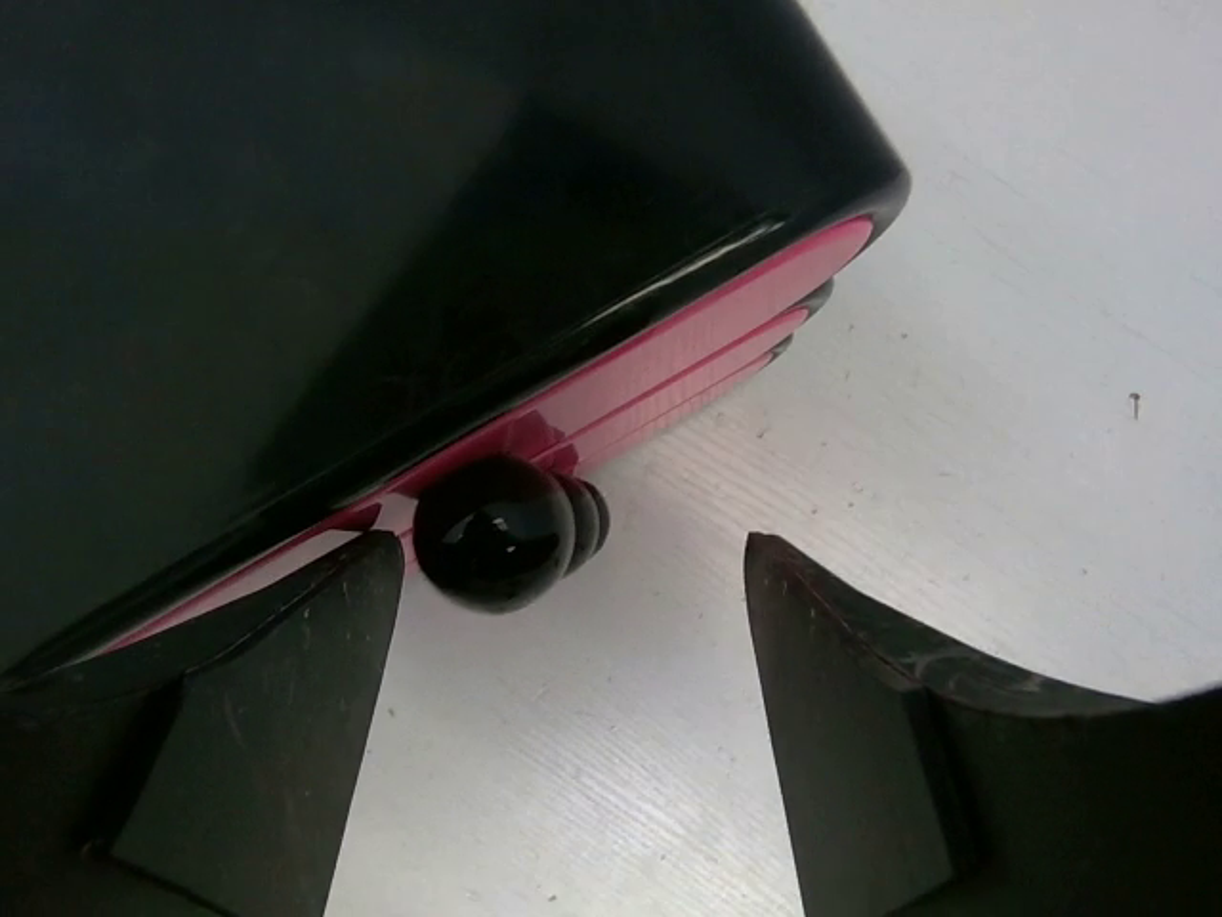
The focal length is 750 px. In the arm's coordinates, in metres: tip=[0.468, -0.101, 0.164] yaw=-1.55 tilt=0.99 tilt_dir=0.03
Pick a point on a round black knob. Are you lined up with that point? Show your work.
Round black knob: at (491, 537)
Where the gripper would land if it went straight down: (569, 550)
Error right in the image ≈ -0.013 m
Error up in the image ≈ 0.002 m
Image right, in the arm's axes = (cos(yaw), sin(yaw)) = (cos(-1.55), sin(-1.55)) = (0.021, -1.000)
Image up, in the arm's axes = (-sin(yaw), cos(yaw)) = (1.000, 0.021)
Move = error right × image right + error up × image up = -0.013 × (0.021, -1.000) + 0.002 × (1.000, 0.021) = (0.002, 0.013) m
Target = tip + move = (0.468, -0.101) + (0.002, 0.013) = (0.470, -0.088) m
Distance to move = √(0.002² + 0.013²) = 0.013 m
Lined up (within 0.02 m)? 0.013 < 0.02, so yes
